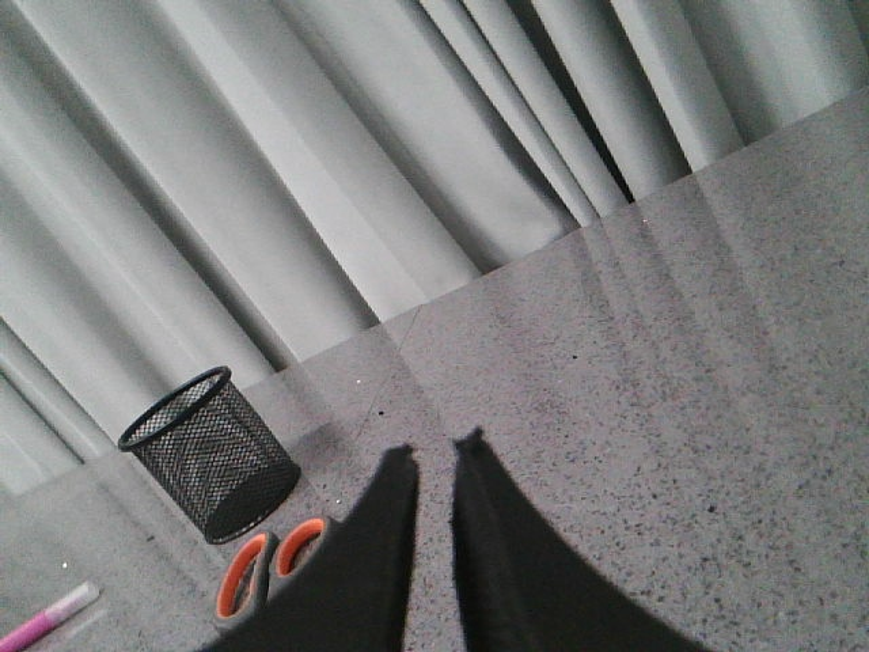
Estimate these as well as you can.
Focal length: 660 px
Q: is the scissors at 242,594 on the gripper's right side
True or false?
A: false
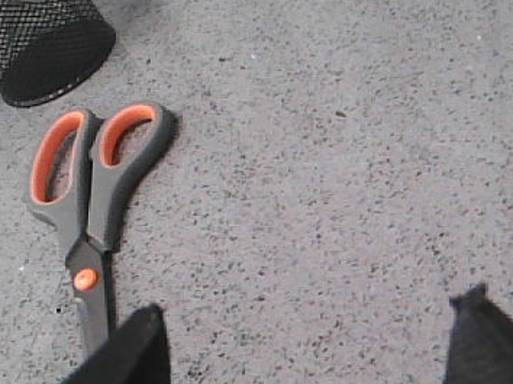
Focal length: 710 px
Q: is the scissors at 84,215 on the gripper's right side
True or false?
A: false
